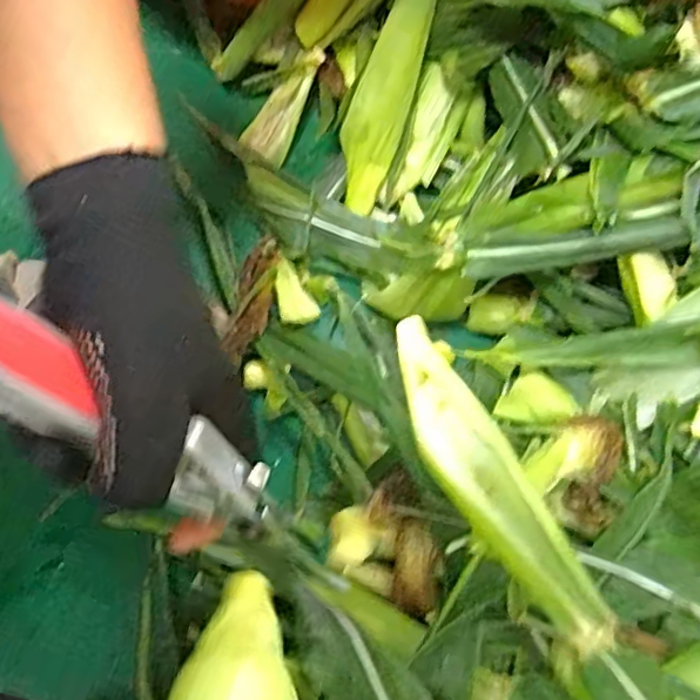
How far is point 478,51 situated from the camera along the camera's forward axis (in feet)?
1.522

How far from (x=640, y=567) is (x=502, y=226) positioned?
207mm

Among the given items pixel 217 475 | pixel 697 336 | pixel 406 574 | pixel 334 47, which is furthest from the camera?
pixel 334 47

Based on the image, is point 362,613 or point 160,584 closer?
point 362,613

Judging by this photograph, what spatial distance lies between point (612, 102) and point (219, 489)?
324 millimetres

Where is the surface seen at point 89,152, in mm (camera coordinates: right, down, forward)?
(-94, -71, 250)

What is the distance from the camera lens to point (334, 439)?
0.449 metres

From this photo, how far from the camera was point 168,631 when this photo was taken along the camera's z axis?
439 mm

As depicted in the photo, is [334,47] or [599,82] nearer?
[599,82]

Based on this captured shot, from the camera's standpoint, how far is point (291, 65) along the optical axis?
0.520 metres

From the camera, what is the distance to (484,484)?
39.8cm

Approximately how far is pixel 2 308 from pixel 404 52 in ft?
1.097

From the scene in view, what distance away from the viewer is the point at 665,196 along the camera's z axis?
1.264 ft

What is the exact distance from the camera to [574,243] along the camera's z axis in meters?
0.391

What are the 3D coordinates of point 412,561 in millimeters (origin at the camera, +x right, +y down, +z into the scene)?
(37, 125, 410)

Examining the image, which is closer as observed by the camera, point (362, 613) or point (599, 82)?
point (362, 613)

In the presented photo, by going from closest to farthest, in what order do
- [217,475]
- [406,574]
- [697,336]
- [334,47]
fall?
[217,475]
[697,336]
[406,574]
[334,47]

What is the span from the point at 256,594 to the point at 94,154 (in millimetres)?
183

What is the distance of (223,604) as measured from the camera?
0.282 m

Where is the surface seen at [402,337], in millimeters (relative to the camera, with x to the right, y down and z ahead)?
(32, -7, 420)

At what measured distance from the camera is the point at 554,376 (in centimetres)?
41.5

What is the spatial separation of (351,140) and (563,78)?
5.69 inches

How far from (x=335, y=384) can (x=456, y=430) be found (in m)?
0.089
